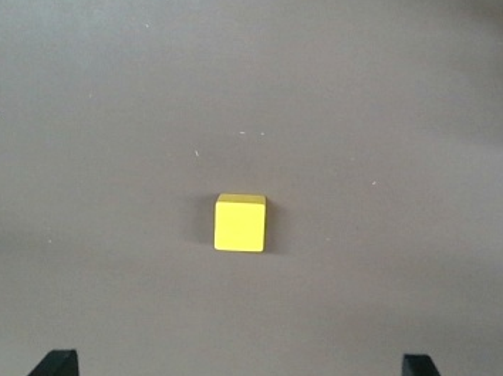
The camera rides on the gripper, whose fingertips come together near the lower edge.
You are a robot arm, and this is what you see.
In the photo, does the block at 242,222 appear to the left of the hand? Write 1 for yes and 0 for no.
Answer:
1
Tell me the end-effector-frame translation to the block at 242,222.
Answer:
left by 2.6 cm, then down by 4.0 cm, then forward by 39.1 cm
